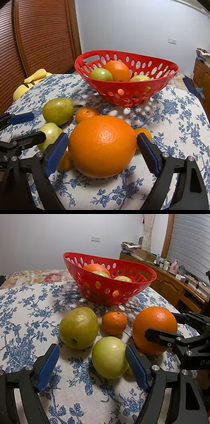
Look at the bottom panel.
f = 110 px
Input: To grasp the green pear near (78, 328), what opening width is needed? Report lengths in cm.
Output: Just about 5.4 cm.
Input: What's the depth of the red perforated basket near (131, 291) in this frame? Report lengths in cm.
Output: 20.3 cm or so.
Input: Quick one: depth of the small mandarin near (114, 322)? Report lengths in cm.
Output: It's roughly 17.7 cm from the lens.
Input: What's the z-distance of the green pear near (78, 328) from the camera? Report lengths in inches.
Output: Its depth is about 5.3 in.
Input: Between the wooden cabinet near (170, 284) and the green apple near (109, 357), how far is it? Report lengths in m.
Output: It comes to 1.449 m.
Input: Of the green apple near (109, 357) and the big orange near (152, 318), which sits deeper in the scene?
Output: The big orange, it's more distant.
